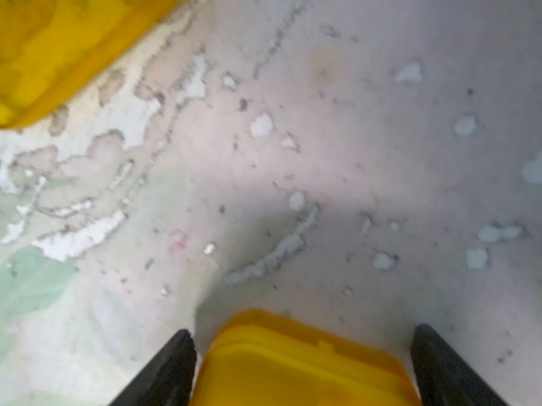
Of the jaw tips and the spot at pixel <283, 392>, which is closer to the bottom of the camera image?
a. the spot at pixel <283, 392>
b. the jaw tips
a
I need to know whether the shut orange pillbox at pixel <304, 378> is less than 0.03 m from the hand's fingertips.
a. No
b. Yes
b
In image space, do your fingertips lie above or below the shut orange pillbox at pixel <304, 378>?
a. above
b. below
a
